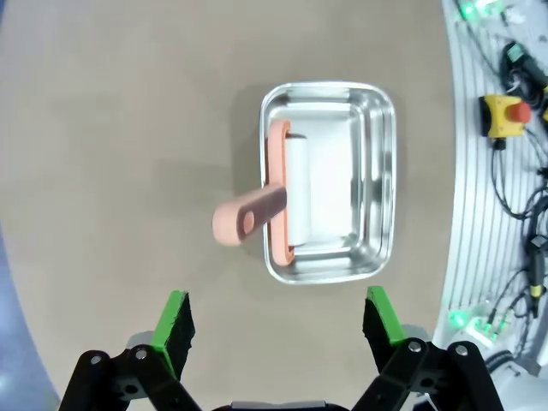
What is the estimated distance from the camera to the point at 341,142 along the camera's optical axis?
32.6 centimetres

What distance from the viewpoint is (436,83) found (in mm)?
324

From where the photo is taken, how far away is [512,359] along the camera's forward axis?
1.442 feet

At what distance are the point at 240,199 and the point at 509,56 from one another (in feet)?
2.105

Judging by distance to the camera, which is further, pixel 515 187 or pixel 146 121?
pixel 515 187

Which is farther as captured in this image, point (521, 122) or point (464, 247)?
point (464, 247)

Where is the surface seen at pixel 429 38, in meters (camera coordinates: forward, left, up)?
(0.312, -0.194, 0.214)

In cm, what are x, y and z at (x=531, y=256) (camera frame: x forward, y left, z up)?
(53.4, -59.3, -10.6)

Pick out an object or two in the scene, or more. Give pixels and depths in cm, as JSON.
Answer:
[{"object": "handle", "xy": [248, 220], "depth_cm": 17.8}, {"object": "pan", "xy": [385, 171], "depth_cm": 29.1}, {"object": "emergency stop button", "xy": [509, 111], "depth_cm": 42.2}]

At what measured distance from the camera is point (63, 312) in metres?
0.328

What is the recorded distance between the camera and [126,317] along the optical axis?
338 millimetres

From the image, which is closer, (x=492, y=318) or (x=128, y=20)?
(x=128, y=20)

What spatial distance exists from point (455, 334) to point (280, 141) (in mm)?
592

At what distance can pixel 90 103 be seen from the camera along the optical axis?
0.288 metres

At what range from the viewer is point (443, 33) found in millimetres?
312

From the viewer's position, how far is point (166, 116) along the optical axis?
30.2 centimetres

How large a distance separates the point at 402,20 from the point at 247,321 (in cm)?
41.0

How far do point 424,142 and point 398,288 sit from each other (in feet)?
0.611
